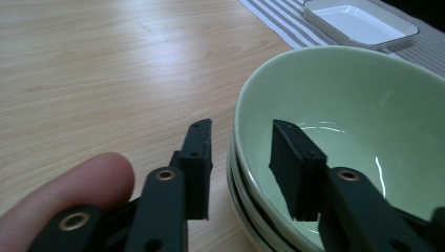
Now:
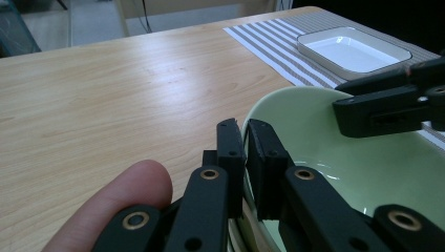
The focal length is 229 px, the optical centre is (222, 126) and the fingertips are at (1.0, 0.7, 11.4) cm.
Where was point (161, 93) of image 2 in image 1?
[158, 52]
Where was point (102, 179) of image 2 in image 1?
[97, 138]
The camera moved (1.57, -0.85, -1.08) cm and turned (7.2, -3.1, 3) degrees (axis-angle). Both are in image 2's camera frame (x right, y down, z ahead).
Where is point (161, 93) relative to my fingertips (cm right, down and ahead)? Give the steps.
Same point in image 1: (158, 52)
Lens distortion: small
Without the rotation = (158, 52) rotated by (-7.2, 3.1, -3) degrees = (170, 86)
Disparity in x = 170 − 161 = 9 px, too small to triangulate
Depth ≈ 32.6 cm
Right of the camera ≈ -8.8 cm
Down from the camera ≈ -4.6 cm
Offset = (right, down, depth) − fingertips = (-8.8, -4.6, 32.6) − (1.0, 0.7, 11.4) = (-9.8, -5.3, 21.2) cm
If I closed now, would that point be between the fingertips? no
